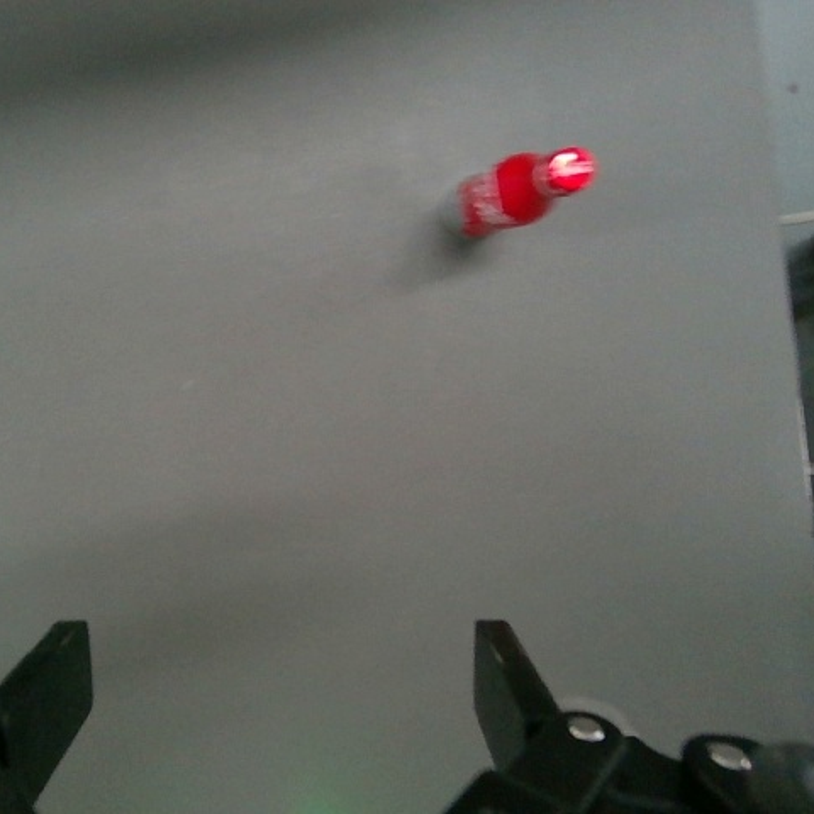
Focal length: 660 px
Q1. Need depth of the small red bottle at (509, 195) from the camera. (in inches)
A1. 18.3 in

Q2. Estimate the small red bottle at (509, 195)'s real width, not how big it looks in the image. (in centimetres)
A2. 5.0 cm

